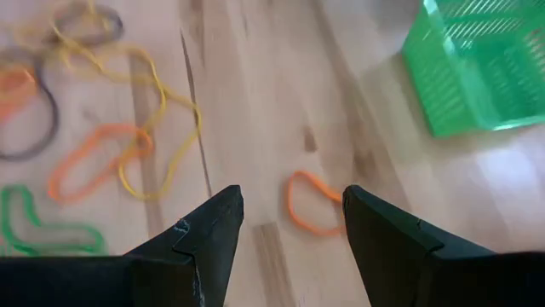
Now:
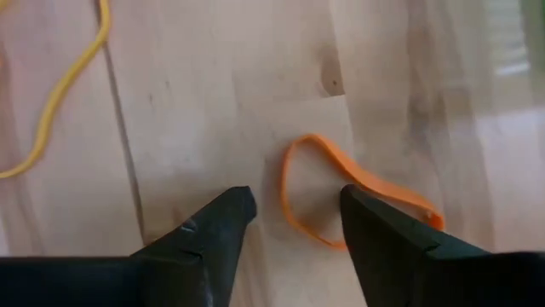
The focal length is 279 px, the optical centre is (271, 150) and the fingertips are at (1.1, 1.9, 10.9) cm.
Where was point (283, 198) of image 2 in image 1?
[291, 210]
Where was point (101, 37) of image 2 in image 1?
[197, 133]
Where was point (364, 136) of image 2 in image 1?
[330, 174]
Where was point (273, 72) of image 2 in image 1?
[280, 141]
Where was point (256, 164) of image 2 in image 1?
[274, 191]
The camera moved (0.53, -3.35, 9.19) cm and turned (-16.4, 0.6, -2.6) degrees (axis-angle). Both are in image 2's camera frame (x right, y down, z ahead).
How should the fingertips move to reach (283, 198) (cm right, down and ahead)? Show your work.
Match in image 1: (291, 210)
Lens distortion: small
Without the rotation = (291, 210) rotated by (16.4, -0.6, 2.6) degrees = (287, 130)
Shift in y = 130 - 198 = -68 px
Pixels from centre = 130 - 150 = -20 px
Depth = (focal length * move down - pixels from centre * move ahead) / shift = (279 * (-3.35) - (-20) * 9.19) / (-68) = (-934.65 - (-183.8)) / (-68) = -750.85 / (-68) = 11.0 cm
Right of the camera = (x - centre x) * depth / focal length = (283 - 271) * 11.0 / 279 = 0.5 cm
Down from the camera = (y - centre y) * depth / focal length = (198 - 150) * 11.0 / 279 = 1.9 cm
From the fingertips = (right, down, depth) - fingertips = (0.5, 1.9, 11.0) - (1.1, 1.9, 10.9) = (-0.6, 0.0, 0.1) cm
Between the fingers? yes
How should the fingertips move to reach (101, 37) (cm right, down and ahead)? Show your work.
Match in image 1: (197, 133)
Lens distortion: small
Without the rotation = (197, 133) rotated by (16.4, -0.6, 2.6) degrees = (192, 45)
Shift in x = 192 - 101 = 91 px
Pixels from centre = 192 - 271 = -79 px
Depth = (focal length * move right - pixels from centre * move ahead) / shift = (279 * 0.53 - (-79) * 9.19) / 91 = (147.87 - (-726.01)) / 91 = 873.88 / 91 = 9.6 cm
Right of the camera = (x - centre x) * depth / focal length = (101 - 271) * 9.6 / 279 = -5.8 cm
Down from the camera = (y - centre y) * depth / focal length = (37 - 150) * 9.6 / 279 = -3.9 cm
From the fingertips = (right, down, depth) - fingertips = (-5.8, -3.9, 9.6) - (1.1, 1.9, 10.9) = (-6.9, -5.8, -1.3) cm
Between the fingers? no
